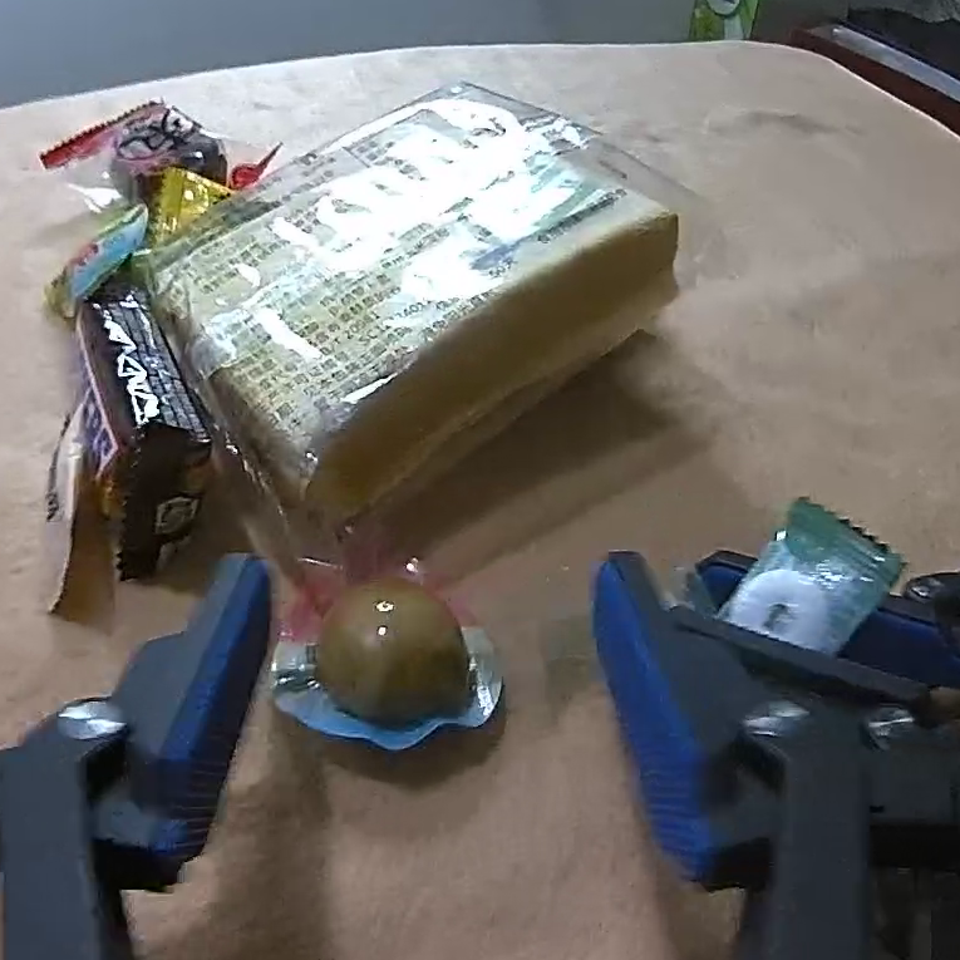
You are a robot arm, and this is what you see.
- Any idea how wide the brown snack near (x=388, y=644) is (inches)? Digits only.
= 1
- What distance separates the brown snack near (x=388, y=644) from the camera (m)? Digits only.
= 0.12
